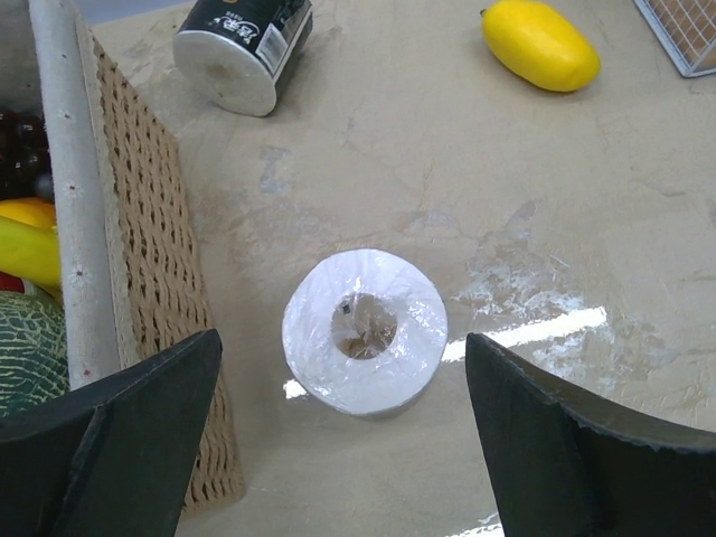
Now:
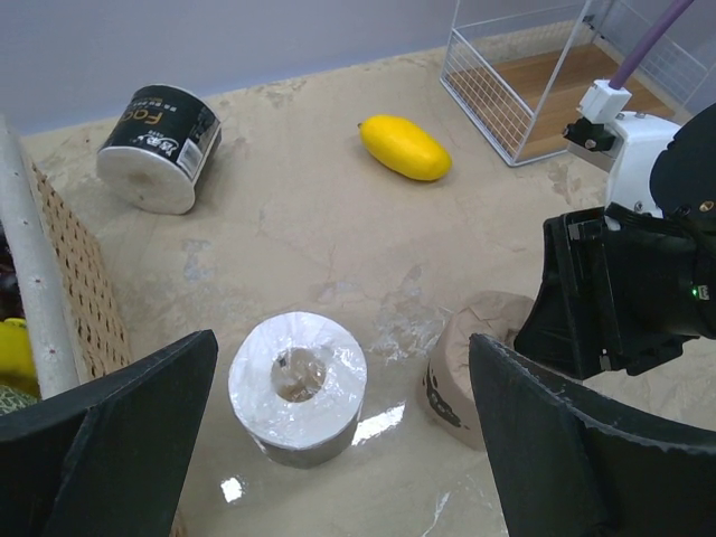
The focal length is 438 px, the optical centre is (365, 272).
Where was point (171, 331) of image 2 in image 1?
[241, 247]
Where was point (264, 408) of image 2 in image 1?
[317, 363]
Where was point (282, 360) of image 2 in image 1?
[346, 307]
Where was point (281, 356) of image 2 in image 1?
[345, 301]
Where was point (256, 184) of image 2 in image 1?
[349, 84]
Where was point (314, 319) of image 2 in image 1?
[392, 261]
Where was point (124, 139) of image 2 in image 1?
[200, 21]
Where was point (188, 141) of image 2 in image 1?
[271, 27]
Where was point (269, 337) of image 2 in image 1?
[334, 276]
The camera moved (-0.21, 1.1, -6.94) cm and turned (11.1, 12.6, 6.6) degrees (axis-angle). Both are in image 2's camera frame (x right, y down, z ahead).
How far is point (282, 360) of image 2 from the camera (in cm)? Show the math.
Match in image 1: (346, 307)
Lens distortion: small
Without the rotation = (346, 307) rotated by (-11.1, -12.6, -6.6) degrees = (254, 406)
Parallax in y = 406 − 360 = 46 px
Pixels from centre = 406 − 272 = 134 px
Depth = (focal length × move down − pixels from centre × move ahead) / parallax = (438 × 1.1 − 134 × (-6.94)) / 46 = (481.8 − (-929.96)) / 46 = 1411.76 / 46 = 30.7 cm
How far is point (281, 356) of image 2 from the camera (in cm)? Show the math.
Match in image 1: (345, 301)
Lens distortion: small
Without the rotation = (345, 301) rotated by (-11.1, -12.6, -6.6) degrees = (252, 399)
Parallax in y = 399 − 356 = 43 px
Pixels from centre = 399 − 272 = 127 px
Depth = (focal length × move down − pixels from centre × move ahead) / parallax = (438 × 1.1 − 127 × (-6.94)) / 43 = (481.8 − (-881.38)) / 43 = 1363.18 / 43 = 31.7 cm
